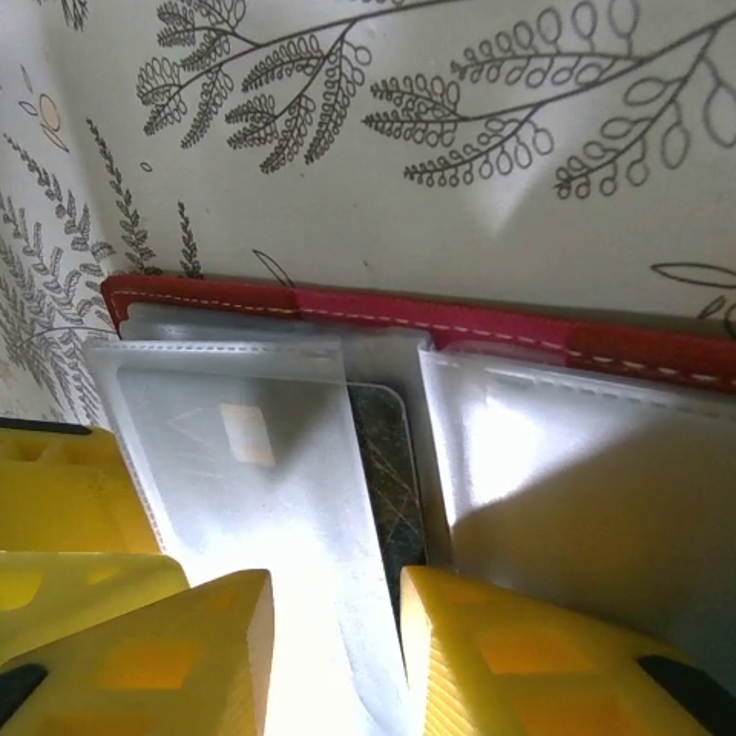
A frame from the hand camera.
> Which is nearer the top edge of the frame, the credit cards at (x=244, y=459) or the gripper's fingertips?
the credit cards at (x=244, y=459)
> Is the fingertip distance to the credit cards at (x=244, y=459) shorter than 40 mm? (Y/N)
Y
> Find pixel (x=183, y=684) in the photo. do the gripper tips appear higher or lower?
higher
